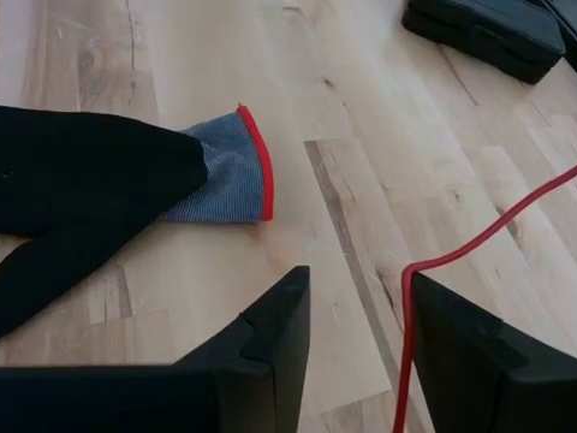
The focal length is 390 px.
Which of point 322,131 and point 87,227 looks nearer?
point 87,227

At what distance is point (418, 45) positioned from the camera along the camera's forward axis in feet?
1.197

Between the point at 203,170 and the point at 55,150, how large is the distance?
0.076 metres

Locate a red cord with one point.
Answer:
(504, 218)

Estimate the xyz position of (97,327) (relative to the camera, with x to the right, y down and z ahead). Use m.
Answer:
(-0.086, 0.051, 0.184)

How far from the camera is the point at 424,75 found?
342mm

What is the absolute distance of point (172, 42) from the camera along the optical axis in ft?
0.959

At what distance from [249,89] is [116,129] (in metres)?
0.101

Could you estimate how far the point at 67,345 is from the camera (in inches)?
7.01

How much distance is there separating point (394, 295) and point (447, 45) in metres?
0.283

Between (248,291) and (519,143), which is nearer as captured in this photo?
(248,291)

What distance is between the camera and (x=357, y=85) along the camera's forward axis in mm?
313

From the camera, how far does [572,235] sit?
0.911ft

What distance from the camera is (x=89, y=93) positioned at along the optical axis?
253mm

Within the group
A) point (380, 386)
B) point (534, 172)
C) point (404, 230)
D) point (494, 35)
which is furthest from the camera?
point (494, 35)

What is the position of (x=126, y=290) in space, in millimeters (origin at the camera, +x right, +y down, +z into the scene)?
(-78, 36, 195)

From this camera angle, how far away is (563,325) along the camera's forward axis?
23.4 centimetres

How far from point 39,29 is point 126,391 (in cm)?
31.2
